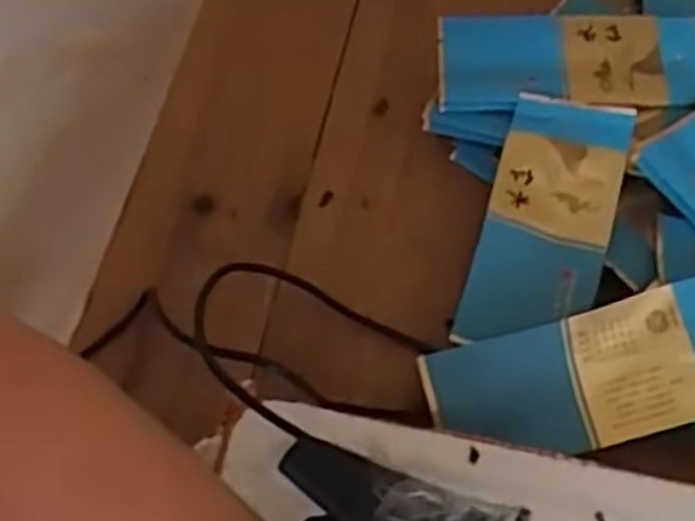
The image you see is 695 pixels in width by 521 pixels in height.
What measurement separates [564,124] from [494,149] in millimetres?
35

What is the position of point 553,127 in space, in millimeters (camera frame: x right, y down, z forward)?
(96, -62, 435)

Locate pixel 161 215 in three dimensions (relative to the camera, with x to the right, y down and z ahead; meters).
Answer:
(-0.090, -0.022, 0.459)

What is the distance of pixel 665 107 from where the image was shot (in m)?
0.445

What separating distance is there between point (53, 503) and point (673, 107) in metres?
0.323

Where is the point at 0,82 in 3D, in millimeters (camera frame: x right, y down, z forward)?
(-470, -241, 1293)

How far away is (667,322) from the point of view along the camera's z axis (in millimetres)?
381

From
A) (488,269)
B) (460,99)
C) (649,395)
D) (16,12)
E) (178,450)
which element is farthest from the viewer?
(16,12)

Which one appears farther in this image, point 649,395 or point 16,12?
point 16,12

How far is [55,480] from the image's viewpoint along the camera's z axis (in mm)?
299

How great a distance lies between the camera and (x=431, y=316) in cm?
41.9

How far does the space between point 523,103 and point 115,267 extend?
8.17 inches

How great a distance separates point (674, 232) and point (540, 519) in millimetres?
150

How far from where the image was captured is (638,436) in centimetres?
37.4

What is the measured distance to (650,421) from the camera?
374 mm

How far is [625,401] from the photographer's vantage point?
1.237 feet

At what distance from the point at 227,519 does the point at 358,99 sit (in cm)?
25.6

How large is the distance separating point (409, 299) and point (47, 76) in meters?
0.978

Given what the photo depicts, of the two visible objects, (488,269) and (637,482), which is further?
(488,269)

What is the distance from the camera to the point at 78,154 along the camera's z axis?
129.9 cm

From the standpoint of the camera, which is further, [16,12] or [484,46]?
[16,12]

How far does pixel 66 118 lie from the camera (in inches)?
50.30

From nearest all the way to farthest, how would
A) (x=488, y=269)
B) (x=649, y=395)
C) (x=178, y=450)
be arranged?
(x=178, y=450) < (x=649, y=395) < (x=488, y=269)
